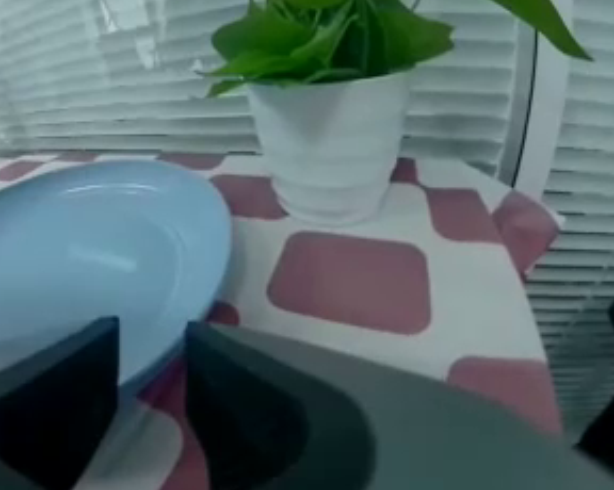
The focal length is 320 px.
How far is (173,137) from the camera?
35.3cm

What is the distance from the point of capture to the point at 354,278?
19.4 cm

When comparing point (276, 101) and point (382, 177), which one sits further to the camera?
point (382, 177)

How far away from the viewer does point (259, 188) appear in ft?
0.88

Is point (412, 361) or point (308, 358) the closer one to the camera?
point (308, 358)

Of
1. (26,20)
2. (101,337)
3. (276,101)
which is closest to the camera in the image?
(101,337)

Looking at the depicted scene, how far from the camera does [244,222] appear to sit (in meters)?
0.23

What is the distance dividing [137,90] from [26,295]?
28.3cm

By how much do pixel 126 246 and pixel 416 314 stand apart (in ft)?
0.53

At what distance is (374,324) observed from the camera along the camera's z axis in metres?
0.17

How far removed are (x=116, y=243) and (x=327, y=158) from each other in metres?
0.14

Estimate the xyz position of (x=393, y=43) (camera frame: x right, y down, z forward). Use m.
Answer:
(0.051, -0.097, 0.154)

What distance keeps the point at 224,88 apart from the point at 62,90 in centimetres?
35.5

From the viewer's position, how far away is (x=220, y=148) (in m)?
0.36

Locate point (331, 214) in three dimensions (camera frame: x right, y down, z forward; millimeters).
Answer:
(16, -19, 220)

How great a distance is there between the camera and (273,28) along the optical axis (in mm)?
146

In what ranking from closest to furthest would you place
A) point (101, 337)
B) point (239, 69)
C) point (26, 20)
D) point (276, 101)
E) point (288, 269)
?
point (101, 337) → point (239, 69) → point (276, 101) → point (288, 269) → point (26, 20)

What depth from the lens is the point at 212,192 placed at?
0.18m

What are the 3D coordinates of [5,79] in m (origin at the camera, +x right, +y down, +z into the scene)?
(-0.453, -0.251, 0.303)

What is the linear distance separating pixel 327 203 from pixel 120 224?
135 millimetres

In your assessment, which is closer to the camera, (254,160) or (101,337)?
(101,337)

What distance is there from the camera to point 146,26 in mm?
264

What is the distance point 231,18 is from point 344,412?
324 mm
